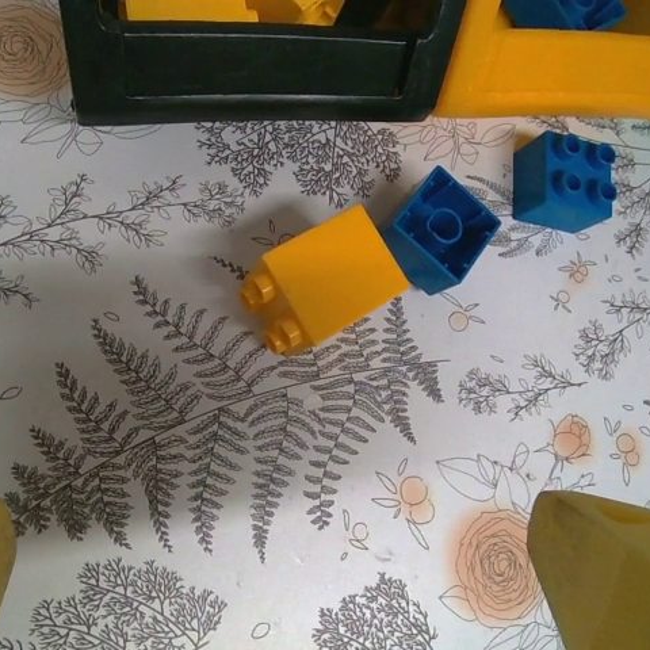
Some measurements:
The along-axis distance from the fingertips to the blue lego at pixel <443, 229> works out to 11.8 centimeters.
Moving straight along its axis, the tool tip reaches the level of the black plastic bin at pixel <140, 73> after 9.6 centimeters.
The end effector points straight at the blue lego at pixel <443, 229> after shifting 6.4 centimeters right and 2.0 centimeters up.
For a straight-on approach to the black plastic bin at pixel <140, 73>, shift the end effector 3.6 centimeters left and 7.1 centimeters up.
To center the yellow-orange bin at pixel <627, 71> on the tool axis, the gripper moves 13.5 centimeters right and 7.2 centimeters up.
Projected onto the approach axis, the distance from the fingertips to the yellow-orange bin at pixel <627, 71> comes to 14.8 centimeters.
